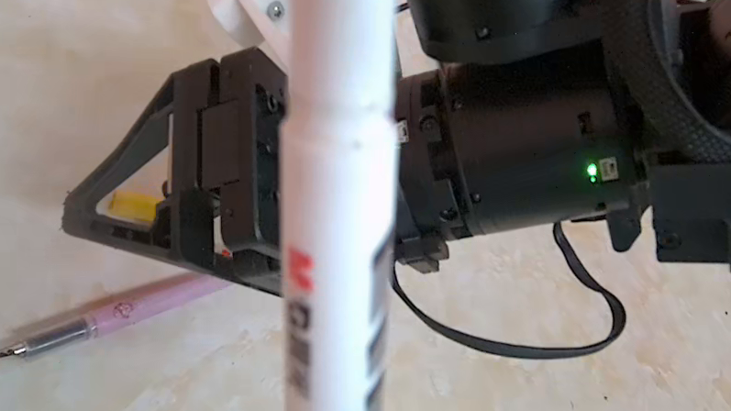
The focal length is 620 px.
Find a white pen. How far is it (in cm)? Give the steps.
Position in the image: (330, 298)
Edges: (281, 187), (394, 189)
Span in the image = sqrt((394 - 281)^2 + (189 - 187)^2) = 113 px
Real span ≈ 1.0 cm
Distance = focal length * real span / span in the image = 620 * 1.0 / 113 = 5.5 cm
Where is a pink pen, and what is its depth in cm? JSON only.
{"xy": [165, 294], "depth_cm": 30.7}
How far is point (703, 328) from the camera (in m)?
0.622
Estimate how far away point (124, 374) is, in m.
0.287
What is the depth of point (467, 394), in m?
0.402
